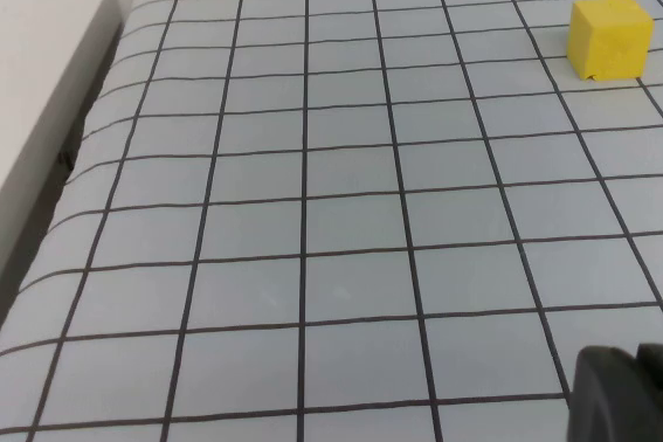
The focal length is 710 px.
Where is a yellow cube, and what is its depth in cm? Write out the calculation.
Location: (612, 36)
Opposite edges: (568, 38), (650, 38)
Apparent span = 650 − 568 = 82 px
Actual span ≈ 5.0 cm
Depth = focal length × actual span / apparent span = 710 × 5.0 / 82 = 43.3 cm
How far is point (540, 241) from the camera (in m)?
0.340
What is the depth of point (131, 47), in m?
0.522
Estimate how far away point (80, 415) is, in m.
0.277
